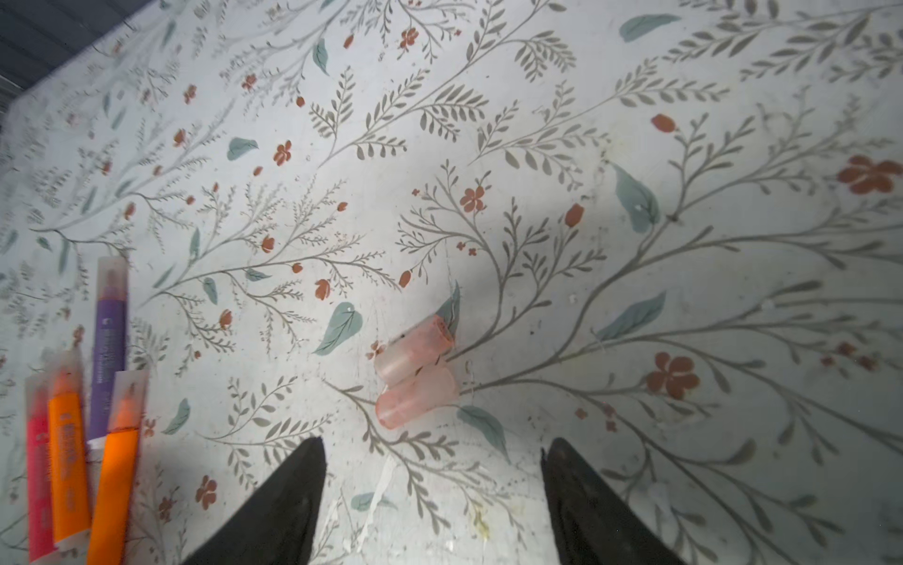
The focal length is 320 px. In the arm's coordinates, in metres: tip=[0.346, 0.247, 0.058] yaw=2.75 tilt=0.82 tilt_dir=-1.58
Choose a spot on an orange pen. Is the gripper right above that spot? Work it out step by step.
Orange pen: at (123, 430)
Going straight down, the gripper lands at: (478, 433)
Gap right in the picture ≈ -0.233 m
Gap up in the picture ≈ -0.011 m
Picture right, in the arm's axes = (cos(yaw), sin(yaw)) = (cos(2.75), sin(2.75)) = (-0.924, 0.382)
Picture up, in the arm's axes = (-sin(yaw), cos(yaw)) = (-0.382, -0.924)
Move = gap right × picture right + gap up × picture up = -0.233 × (-0.924, 0.382) + (-0.011) × (-0.382, -0.924) = (0.219, -0.079) m
Target = tip + move = (0.346, 0.247) + (0.219, -0.079) = (0.565, 0.168) m
Length of the move = √(0.219² + (-0.079)²) = 0.233 m
Lined up (within 0.02 m)? 0.233 ≥ 0.02, so no
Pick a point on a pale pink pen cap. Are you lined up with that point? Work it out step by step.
Pale pink pen cap: at (111, 265)
Going straight down, the gripper lands at: (478, 433)
Gap right in the picture ≈ -0.288 m
Gap up in the picture ≈ 0.098 m
Picture right, in the arm's axes = (cos(yaw), sin(yaw)) = (cos(2.75), sin(2.75)) = (-0.924, 0.382)
Picture up, in the arm's axes = (-sin(yaw), cos(yaw)) = (-0.382, -0.924)
Move = gap right × picture right + gap up × picture up = -0.288 × (-0.924, 0.382) + 0.098 × (-0.382, -0.924) = (0.229, -0.201) m
Target = tip + move = (0.346, 0.247) + (0.229, -0.201) = (0.575, 0.046) m
Length of the move = √(0.229² + (-0.201)²) = 0.305 m
Lined up (within 0.02 m)? 0.305 ≥ 0.02, so no
